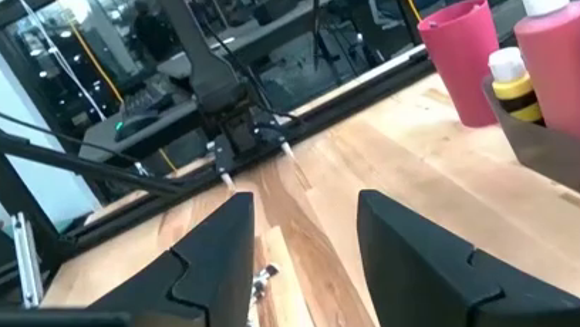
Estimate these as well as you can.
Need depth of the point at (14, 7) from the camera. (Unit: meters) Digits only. 3.499
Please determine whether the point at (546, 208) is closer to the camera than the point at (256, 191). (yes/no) Yes
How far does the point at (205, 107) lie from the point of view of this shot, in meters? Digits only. 0.709
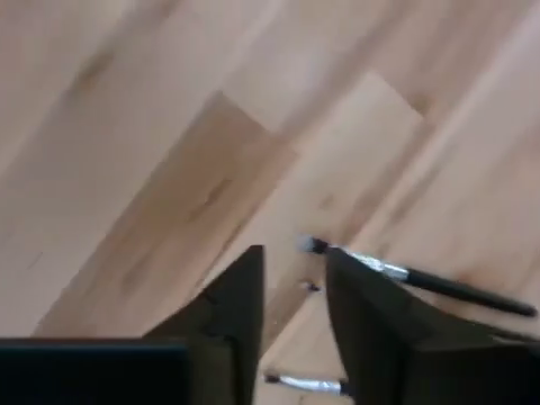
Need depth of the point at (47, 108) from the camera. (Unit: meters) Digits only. 0.134
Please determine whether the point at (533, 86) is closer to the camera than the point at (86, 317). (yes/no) No
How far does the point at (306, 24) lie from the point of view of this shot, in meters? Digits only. 0.151
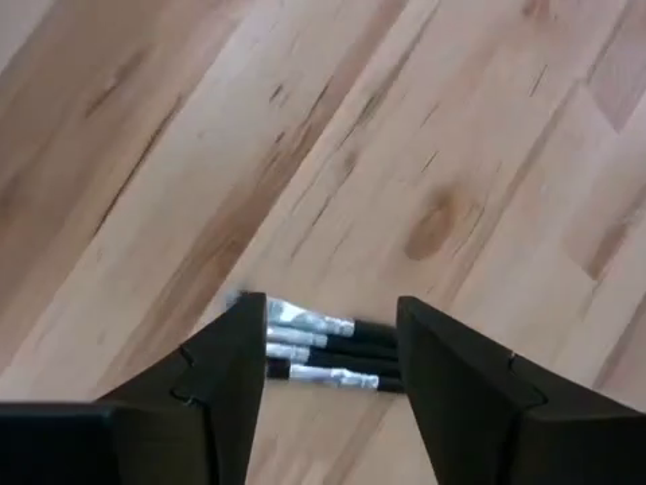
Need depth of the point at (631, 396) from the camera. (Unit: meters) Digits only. 0.287
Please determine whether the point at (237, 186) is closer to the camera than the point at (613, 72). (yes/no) Yes
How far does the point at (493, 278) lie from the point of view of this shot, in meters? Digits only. 0.211
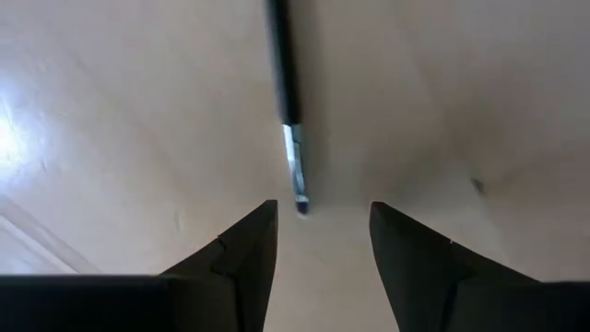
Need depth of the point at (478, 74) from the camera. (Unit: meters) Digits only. 0.095
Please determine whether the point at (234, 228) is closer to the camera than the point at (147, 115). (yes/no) Yes
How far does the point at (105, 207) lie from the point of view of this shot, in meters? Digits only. 0.132
